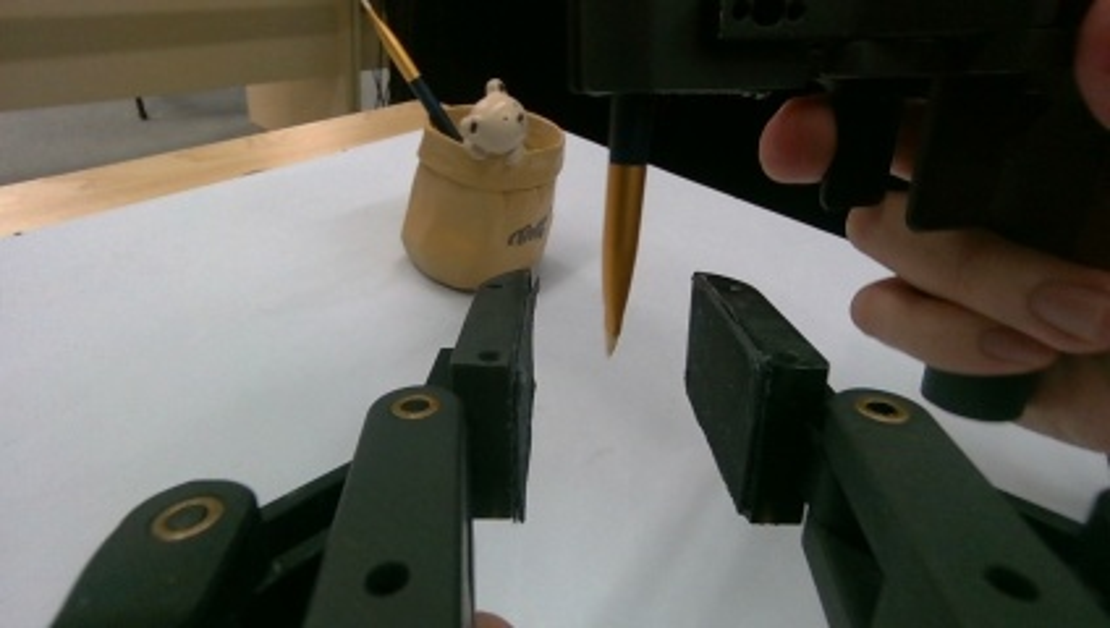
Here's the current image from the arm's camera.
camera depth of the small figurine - 0.250 m
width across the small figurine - 0.027 m
